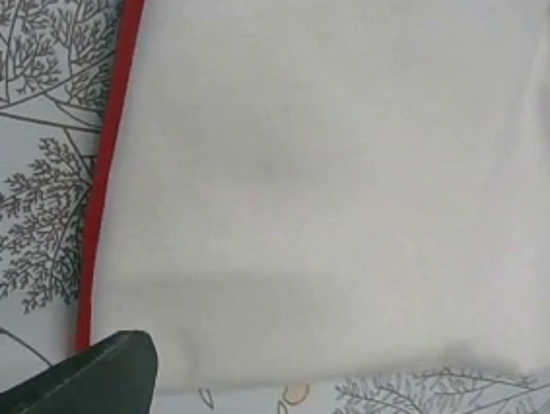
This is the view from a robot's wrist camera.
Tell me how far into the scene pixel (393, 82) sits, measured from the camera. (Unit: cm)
~20.1 centimetres

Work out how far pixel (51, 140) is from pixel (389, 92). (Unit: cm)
~8.4 centimetres

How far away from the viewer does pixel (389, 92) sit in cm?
~20.1 centimetres

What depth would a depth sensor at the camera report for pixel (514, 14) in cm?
~22.0 centimetres

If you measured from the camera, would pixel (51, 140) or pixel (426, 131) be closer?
pixel (51, 140)

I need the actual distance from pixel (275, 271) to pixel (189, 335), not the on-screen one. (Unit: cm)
~2.7 centimetres

